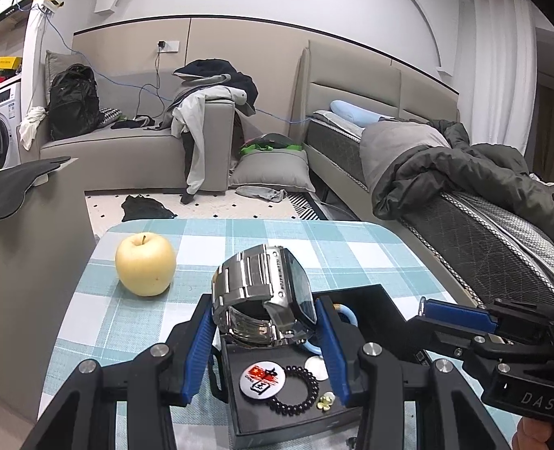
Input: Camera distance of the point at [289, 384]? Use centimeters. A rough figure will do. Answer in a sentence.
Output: The distance between the lens and the point at [289, 384] is 21 cm.
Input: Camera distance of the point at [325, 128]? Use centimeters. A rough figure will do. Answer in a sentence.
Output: The distance between the lens and the point at [325, 128] is 146 cm.
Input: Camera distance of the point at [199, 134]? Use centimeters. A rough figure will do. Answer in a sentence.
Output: The distance between the lens and the point at [199, 134] is 109 cm.
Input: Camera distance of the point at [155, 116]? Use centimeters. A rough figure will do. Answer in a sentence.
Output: The distance between the lens and the point at [155, 116] is 145 cm.
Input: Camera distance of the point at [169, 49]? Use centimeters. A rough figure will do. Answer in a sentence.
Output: The distance between the lens and the point at [169, 49] is 139 cm.
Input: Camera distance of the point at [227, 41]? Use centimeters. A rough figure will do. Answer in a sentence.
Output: The distance between the lens and the point at [227, 41] is 147 cm.
